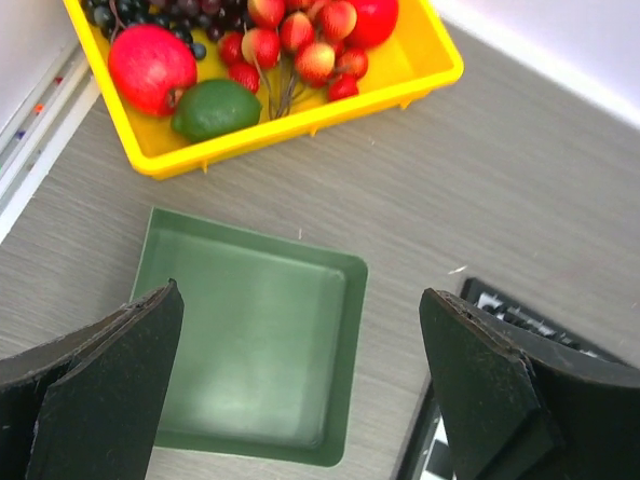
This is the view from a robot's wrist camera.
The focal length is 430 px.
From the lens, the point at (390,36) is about 0.50 meters away.
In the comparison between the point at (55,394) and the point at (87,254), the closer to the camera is the point at (55,394).
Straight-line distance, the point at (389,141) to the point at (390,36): 0.12 meters.
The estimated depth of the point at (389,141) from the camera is 0.50 meters.
